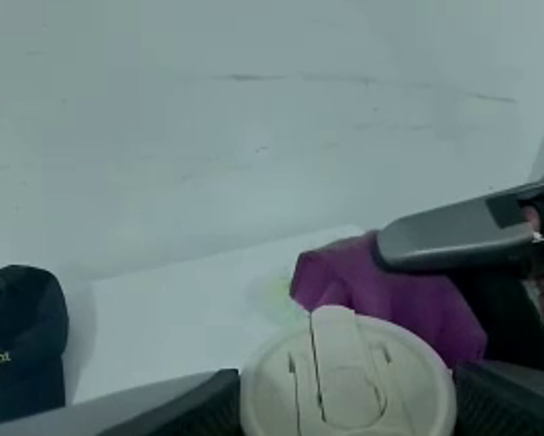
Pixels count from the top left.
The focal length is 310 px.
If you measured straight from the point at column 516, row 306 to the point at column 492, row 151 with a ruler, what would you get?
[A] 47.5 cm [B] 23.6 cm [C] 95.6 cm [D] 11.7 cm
[C]
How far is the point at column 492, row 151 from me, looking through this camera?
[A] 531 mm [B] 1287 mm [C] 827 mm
[C]
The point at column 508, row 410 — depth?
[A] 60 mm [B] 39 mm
[A]
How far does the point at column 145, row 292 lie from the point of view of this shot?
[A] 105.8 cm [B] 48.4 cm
[B]
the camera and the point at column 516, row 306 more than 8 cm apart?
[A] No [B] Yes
[B]
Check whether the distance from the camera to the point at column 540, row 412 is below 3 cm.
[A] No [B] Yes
[A]
